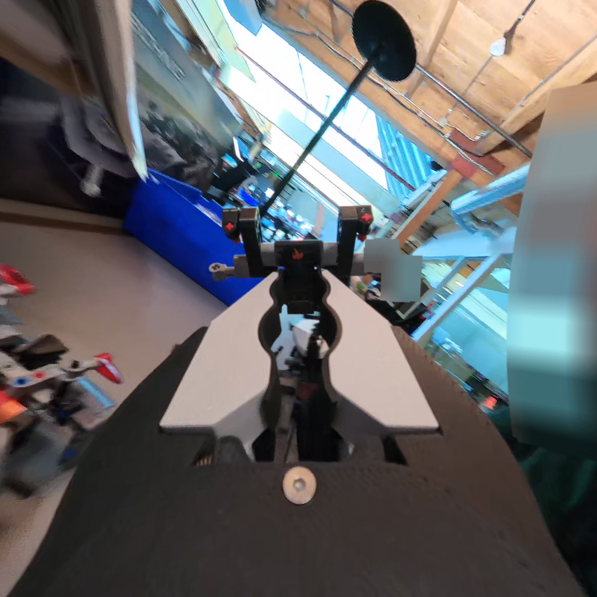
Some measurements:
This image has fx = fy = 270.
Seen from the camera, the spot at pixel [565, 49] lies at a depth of 230cm.
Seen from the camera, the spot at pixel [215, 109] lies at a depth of 49cm.
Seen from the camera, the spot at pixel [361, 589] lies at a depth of 4cm.
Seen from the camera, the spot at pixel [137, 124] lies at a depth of 19cm.
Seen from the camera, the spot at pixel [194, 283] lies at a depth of 44cm.
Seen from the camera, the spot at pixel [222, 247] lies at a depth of 42cm.
